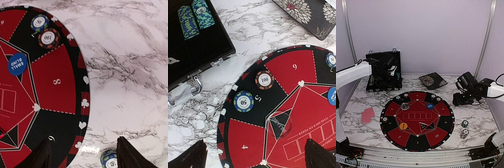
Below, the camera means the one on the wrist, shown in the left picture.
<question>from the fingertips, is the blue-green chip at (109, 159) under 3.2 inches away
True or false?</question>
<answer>false</answer>
